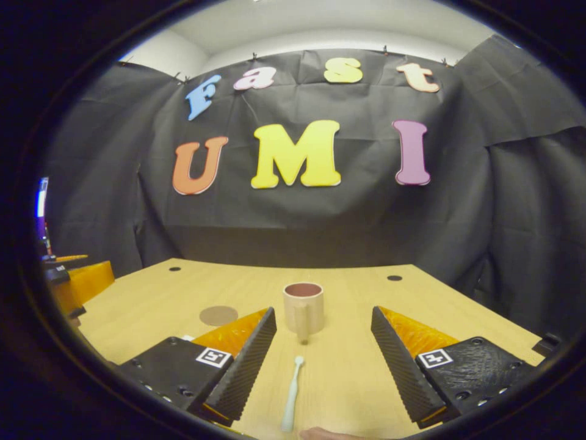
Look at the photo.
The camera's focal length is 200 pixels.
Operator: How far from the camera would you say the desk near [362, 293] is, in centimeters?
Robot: 49 centimeters
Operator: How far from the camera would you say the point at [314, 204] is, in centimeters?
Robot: 71 centimeters
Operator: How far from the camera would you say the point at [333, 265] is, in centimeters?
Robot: 74 centimeters
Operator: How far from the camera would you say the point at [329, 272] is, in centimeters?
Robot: 68 centimeters
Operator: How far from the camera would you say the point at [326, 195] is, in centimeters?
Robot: 71 centimeters
